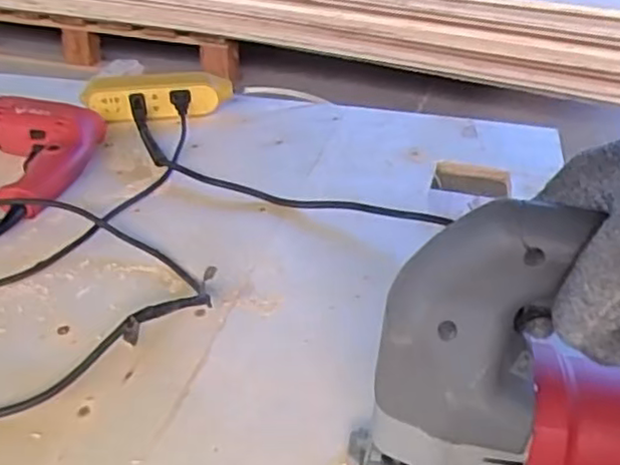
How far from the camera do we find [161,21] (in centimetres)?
168.9

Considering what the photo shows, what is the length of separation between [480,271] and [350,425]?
208mm

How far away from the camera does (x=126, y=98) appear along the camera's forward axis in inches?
34.74

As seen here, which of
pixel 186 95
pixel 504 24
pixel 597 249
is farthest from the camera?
pixel 504 24

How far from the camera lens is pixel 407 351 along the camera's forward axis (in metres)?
0.31

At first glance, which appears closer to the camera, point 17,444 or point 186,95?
point 17,444

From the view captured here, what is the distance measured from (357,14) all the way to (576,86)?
51.4 cm

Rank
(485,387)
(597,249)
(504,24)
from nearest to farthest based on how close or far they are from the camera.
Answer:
1. (597,249)
2. (485,387)
3. (504,24)

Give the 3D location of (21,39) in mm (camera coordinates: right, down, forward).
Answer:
(-853, -571, 1957)

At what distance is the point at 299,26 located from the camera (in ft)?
5.08

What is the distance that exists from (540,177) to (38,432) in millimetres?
604

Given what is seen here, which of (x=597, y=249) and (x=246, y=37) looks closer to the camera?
(x=597, y=249)

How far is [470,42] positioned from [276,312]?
111.3 cm

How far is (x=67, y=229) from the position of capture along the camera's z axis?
26.88 inches

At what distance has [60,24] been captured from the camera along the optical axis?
1817 mm

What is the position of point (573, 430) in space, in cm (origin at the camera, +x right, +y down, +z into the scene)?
(12.6, 9.5, 31.7)

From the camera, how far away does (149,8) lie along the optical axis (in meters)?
1.66

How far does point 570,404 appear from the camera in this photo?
1.075 feet

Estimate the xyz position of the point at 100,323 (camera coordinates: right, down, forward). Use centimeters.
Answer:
(-17.1, 7.4, 54.1)

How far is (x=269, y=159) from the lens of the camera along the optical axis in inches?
32.21

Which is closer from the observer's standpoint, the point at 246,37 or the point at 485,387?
the point at 485,387

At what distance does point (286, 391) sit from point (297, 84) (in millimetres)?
1538

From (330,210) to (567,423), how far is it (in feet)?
1.34
